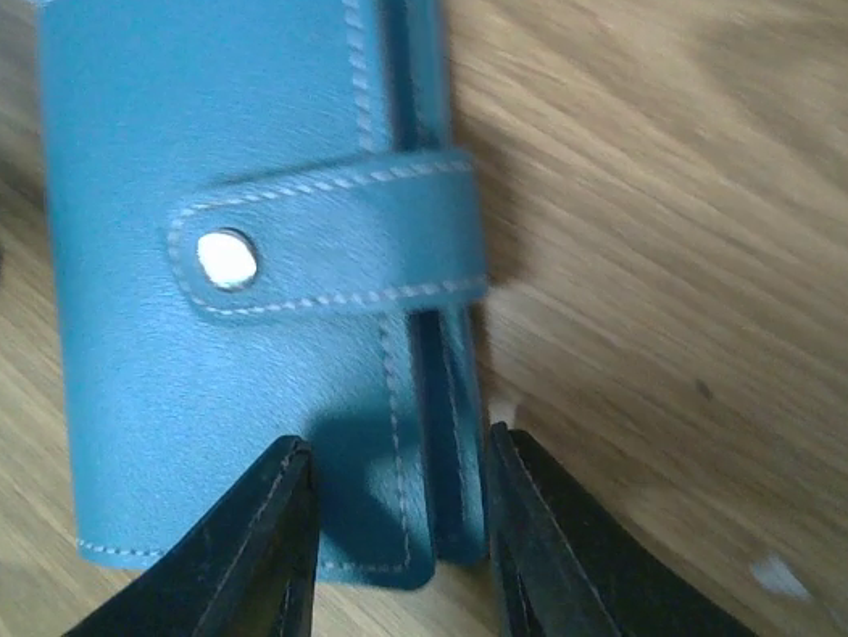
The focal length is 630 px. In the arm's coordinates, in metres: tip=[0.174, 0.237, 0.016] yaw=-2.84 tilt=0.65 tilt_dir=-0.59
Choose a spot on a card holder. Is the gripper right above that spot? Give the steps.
Card holder: pixel (266, 242)
Spot straight below the gripper: (403, 469)
Error right in the picture ≈ -0.014 m
Error up in the picture ≈ 0.034 m
Picture right, in the arm's axes = (cos(yaw), sin(yaw)) = (cos(-2.84), sin(-2.84)) = (-0.955, -0.297)
Picture up, in the arm's axes = (-sin(yaw), cos(yaw)) = (0.297, -0.955)
Move = error right * picture right + error up * picture up = -0.014 * (-0.955, -0.297) + 0.034 * (0.297, -0.955) = (0.023, -0.028) m
Target = tip + move = (0.174, 0.237) + (0.023, -0.028) = (0.197, 0.209) m
Length of the move = sqrt(0.023^2 + (-0.028)^2) = 0.036 m
Lined up (within 0.02 m)? 0.036 >= 0.02, so no
